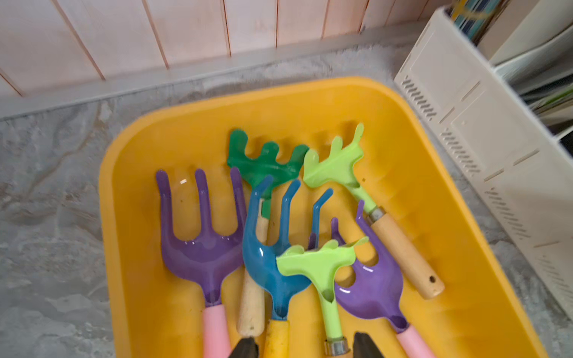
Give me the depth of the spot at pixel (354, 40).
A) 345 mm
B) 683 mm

A

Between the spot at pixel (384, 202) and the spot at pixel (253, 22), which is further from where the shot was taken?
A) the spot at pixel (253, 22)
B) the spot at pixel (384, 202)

A

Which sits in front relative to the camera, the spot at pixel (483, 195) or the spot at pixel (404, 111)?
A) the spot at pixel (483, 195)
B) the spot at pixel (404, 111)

B

